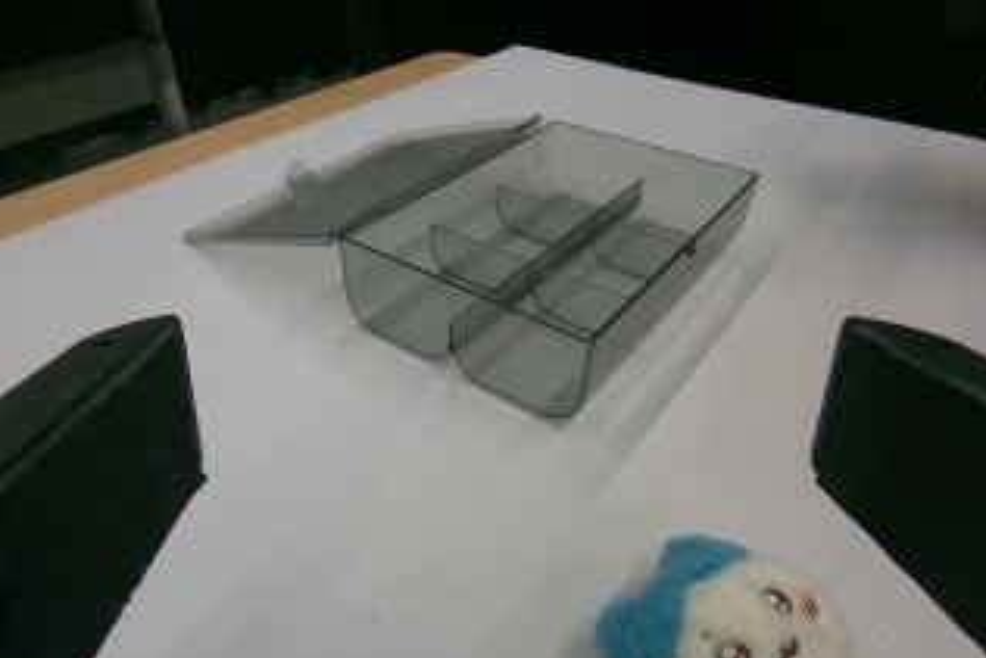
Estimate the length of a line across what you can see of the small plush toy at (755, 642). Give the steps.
Physical size: about 6.3 cm
Edge pixels: (597, 642), (847, 642)
Size in pixels = 847 - 597 = 250 px
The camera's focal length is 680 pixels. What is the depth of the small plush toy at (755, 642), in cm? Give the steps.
Distance from the camera = focal length * physical size / size in pixels = 680 * 6.3 / 250 = 17.1 cm
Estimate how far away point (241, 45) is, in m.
2.277
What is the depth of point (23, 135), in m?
1.551
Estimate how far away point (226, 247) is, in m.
0.376
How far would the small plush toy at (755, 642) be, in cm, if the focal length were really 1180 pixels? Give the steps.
Distance from the camera = focal length * physical size / size in pixels = 1180 * 6.3 / 250 = 29.7 cm
